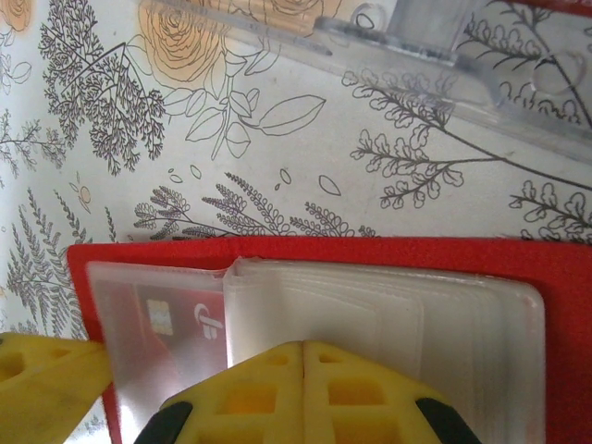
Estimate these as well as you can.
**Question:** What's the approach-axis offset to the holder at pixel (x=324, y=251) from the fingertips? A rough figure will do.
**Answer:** 11 millimetres

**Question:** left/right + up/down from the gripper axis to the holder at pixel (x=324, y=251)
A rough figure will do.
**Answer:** right by 5 millimetres, up by 26 millimetres

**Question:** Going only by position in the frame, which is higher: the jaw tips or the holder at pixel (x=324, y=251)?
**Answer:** the holder at pixel (x=324, y=251)

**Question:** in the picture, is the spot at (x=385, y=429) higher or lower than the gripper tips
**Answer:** lower

